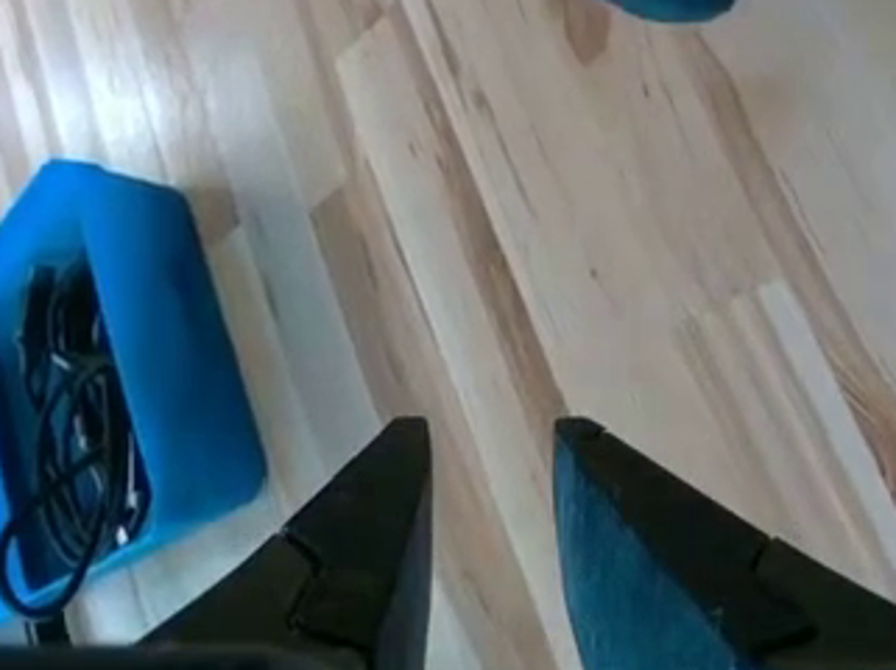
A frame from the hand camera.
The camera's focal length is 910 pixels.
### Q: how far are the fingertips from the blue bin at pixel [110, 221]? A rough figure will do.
The blue bin at pixel [110, 221] is 350 mm away.

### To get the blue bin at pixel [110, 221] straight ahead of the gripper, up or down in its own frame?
In the end effector's frame, the vertical direction toward the blue bin at pixel [110, 221] is down.

